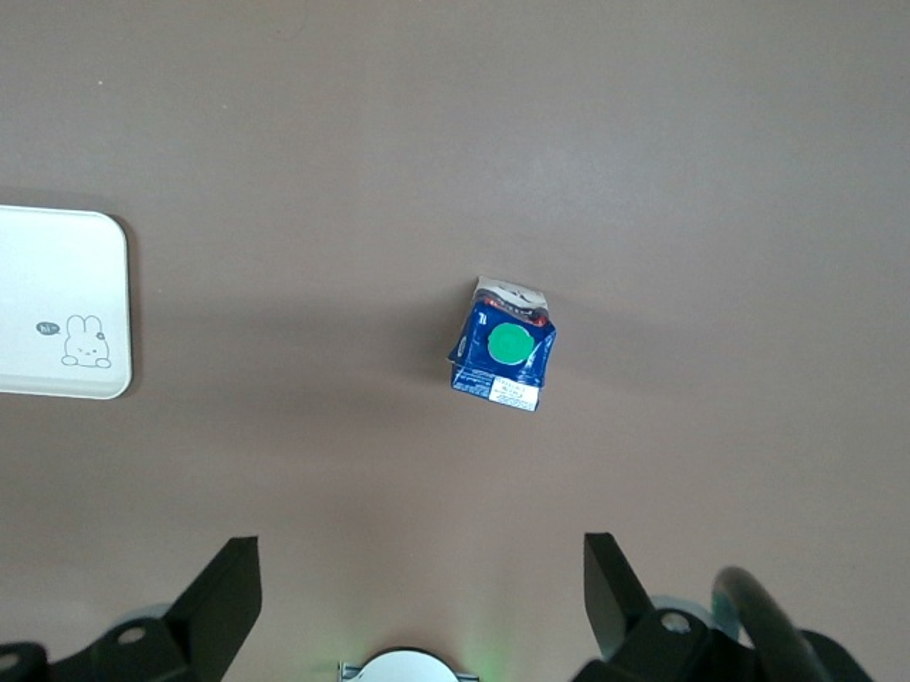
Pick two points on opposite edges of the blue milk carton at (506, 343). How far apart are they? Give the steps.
True span ≈ 7.1 cm
Opposite edges: (463, 331), (548, 355)
Span in the image = sqrt((548 - 463)^2 + (355 - 331)^2) = 88 px
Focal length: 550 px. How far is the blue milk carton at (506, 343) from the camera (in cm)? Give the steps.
Distance = focal length * true span / span in the image = 550 * 7.1 / 88 = 44.4 cm
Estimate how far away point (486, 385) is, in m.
0.441
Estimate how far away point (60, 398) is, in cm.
66.9
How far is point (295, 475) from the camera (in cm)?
67.8
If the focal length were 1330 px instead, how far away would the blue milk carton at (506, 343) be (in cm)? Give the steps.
Distance = focal length * true span / span in the image = 1330 * 7.1 / 88 = 107.3 cm
